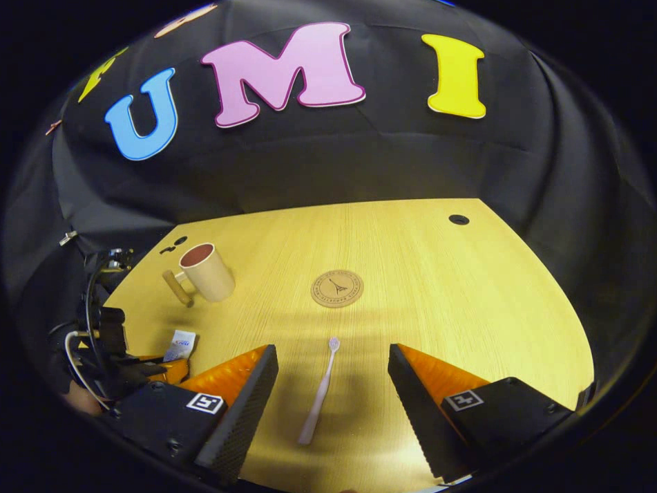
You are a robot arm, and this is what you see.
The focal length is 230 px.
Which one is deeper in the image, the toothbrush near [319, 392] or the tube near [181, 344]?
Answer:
The tube is more distant.
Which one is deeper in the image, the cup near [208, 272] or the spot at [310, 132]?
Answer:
The spot at [310, 132] is more distant.
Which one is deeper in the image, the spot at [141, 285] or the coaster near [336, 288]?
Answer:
The spot at [141, 285] is more distant.
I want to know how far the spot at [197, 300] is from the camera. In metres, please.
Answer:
Looks like 0.390 m.
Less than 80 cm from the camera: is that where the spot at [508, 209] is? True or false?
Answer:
true
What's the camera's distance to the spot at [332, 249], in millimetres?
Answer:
Approximately 468 mm.
